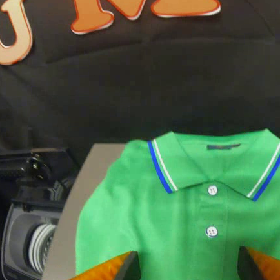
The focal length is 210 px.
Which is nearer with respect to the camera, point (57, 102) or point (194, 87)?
point (194, 87)

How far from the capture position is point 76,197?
10.11 inches

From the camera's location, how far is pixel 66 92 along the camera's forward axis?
0.688 meters

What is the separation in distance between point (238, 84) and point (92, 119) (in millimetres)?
506

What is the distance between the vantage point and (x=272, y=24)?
36.7 centimetres

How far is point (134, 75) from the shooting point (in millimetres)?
587

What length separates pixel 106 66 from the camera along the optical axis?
0.583 meters

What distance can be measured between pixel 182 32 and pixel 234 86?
23.2 cm

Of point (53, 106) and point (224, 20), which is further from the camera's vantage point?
point (53, 106)

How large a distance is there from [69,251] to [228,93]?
1.892 feet

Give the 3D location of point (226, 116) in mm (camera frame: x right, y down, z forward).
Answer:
(265, -90, 607)

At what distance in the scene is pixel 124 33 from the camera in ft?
1.618

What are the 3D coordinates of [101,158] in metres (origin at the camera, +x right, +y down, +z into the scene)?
(-0.059, 0.030, 0.306)

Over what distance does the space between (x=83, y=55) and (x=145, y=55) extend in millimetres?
195

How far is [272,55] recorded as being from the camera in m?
0.431

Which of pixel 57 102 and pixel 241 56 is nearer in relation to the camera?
pixel 241 56

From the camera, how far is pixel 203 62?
508mm
